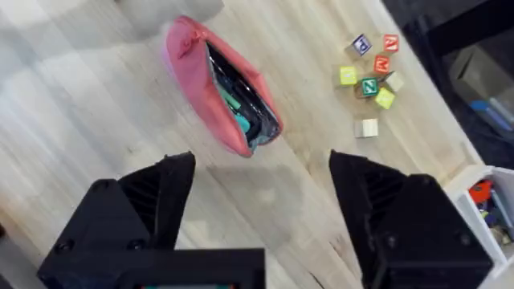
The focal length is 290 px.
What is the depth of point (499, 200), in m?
0.553
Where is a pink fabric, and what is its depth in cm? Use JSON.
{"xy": [188, 37], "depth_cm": 39.2}
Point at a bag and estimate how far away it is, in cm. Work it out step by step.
Position in the image: (217, 91)
Edge pixels: (174, 20), (266, 143)
Size in pixels = sqrt((266 - 174)**2 + (143 - 20)**2) = 154 px
Actual size ~ 22.3 cm
Depth = focal length * actual size / size in pixels = 290 * 22.3 / 154 = 42.0 cm
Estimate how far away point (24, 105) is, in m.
0.427
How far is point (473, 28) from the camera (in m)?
1.274
